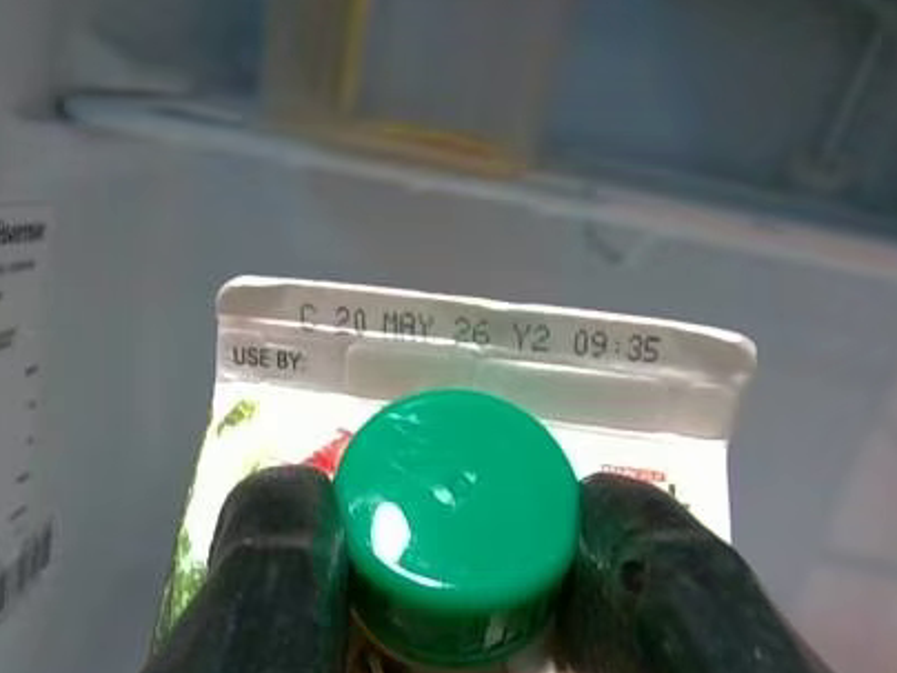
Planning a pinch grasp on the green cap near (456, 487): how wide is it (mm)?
24 millimeters
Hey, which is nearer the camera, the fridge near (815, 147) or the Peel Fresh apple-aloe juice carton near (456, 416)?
the Peel Fresh apple-aloe juice carton
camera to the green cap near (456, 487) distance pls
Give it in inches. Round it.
4 inches
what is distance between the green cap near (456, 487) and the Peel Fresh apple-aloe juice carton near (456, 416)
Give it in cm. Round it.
1 centimeter
